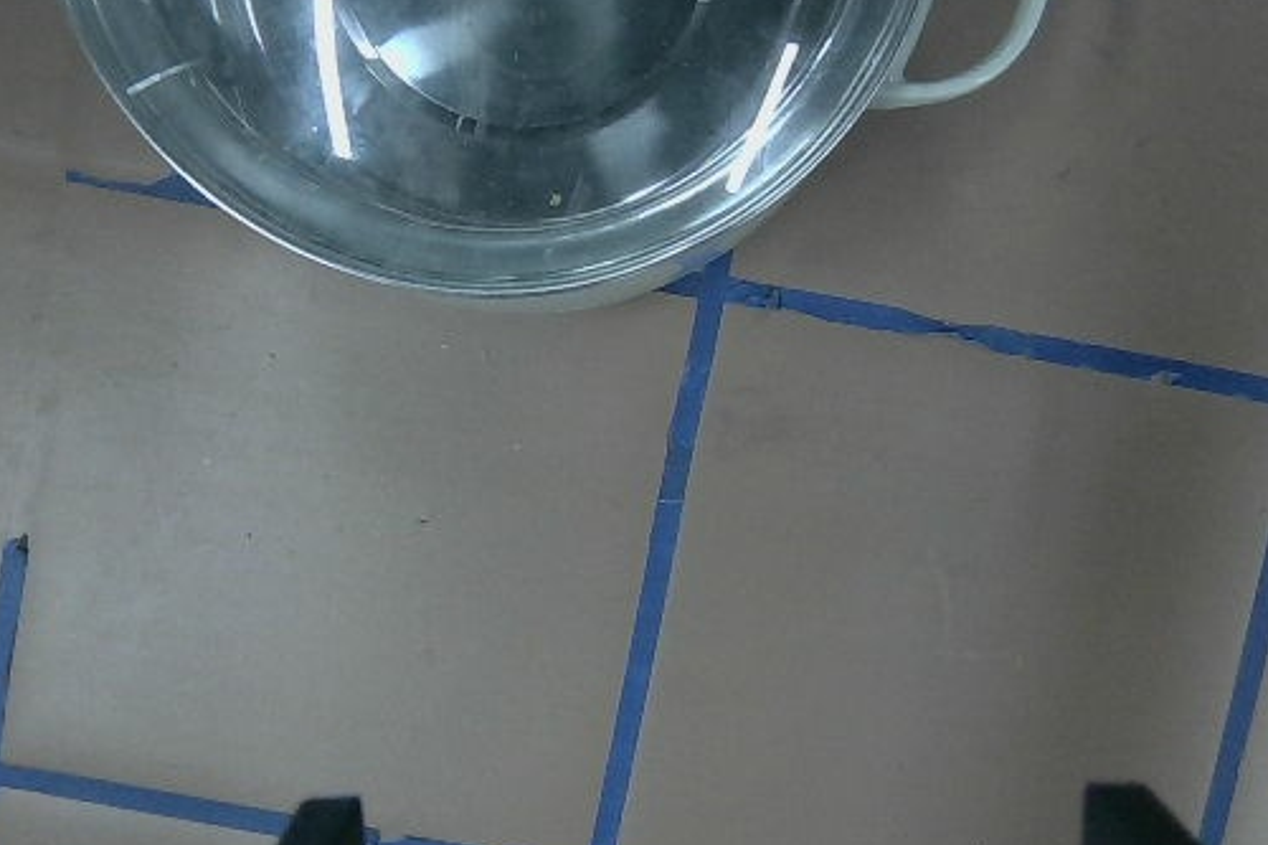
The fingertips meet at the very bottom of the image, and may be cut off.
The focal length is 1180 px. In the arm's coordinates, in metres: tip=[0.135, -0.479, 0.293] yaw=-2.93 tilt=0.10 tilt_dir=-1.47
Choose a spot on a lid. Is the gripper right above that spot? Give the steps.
Lid: at (475, 36)
Going straight down, the gripper lands at: (655, 534)
Offset right in the picture ≈ -0.059 m
Offset up in the picture ≈ 0.181 m
Picture right, in the arm's axes = (cos(yaw), sin(yaw)) = (cos(-2.93), sin(-2.93)) = (-0.978, -0.210)
Picture up, in the arm's axes = (-sin(yaw), cos(yaw)) = (0.210, -0.978)
Move = offset right × picture right + offset up × picture up = -0.059 × (-0.978, -0.210) + 0.181 × (0.210, -0.978) = (0.096, -0.165) m
New position = tip + move = (0.135, -0.479) + (0.096, -0.165) = (0.231, -0.644) m
Distance to move = √(0.096² + (-0.165)²) = 0.191 m
Lined up (within 0.02 m)? 0.191 ≥ 0.02, so no
